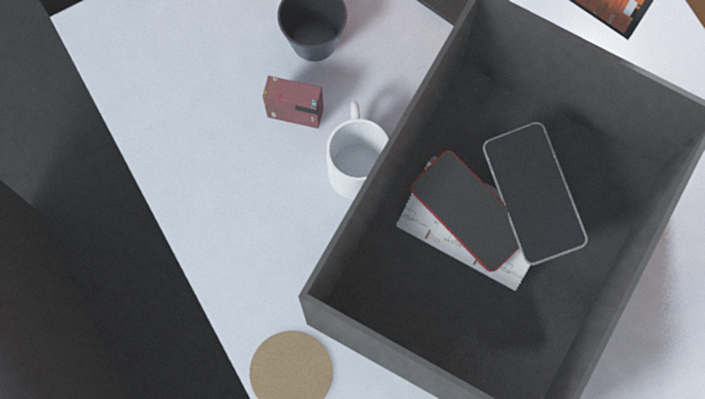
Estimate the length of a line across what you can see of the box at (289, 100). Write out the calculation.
True size ≈ 7.6 cm
Edges: (263, 95), (323, 108)
Size in pixels = √((323 - 263)² + (108 - 95)²) = 61 px
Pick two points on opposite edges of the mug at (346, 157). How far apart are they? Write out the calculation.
True size ≈ 9.4 cm
Edges: (331, 185), (368, 120)
Size in pixels = √((368 - 331)² + (185 - 120)²) = 75 px
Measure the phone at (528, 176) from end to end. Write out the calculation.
True size ≈ 15.9 cm
Edges: (511, 130), (558, 256)
Size in pixels = √((558 - 511)² + (256 - 130)²) = 134 px
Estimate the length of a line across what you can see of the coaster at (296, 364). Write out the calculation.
True size ≈ 9.9 cm
Edges: (250, 364), (332, 364)
Size in pixels = 332 - 250 = 82 px
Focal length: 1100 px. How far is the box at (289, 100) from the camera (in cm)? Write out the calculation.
Depth = focal length · true size / size in pixels = 1100 · 7.6 / 61 = 137.0 cm
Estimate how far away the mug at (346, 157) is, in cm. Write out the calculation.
Depth = focal length · true size / size in pixels = 1100 · 9.4 / 75 = 137.9 cm
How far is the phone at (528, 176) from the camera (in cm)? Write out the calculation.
Depth = focal length · true size / size in pixels = 1100 · 15.9 / 134 = 130.5 cm
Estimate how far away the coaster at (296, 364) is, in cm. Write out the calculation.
Depth = focal length · true size / size in pixels = 1100 · 9.9 / 82 = 132.8 cm
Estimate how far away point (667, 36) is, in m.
1.442
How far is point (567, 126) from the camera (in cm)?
140.9
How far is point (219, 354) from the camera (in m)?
2.004
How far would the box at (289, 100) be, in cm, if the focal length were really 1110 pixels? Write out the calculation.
Depth = focal length · true size / size in pixels = 1110 · 7.6 / 61 = 138.3 cm
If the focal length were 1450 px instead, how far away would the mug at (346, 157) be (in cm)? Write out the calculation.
Depth = focal length · true size / size in pixels = 1450 · 9.4 / 75 = 181.7 cm
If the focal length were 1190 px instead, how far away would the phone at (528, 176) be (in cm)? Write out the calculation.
Depth = focal length · true size / size in pixels = 1190 · 15.9 / 134 = 141.2 cm
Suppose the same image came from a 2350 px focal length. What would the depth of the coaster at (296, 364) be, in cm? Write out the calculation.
Depth = focal length · true size / size in pixels = 2350 · 9.9 / 82 = 283.7 cm
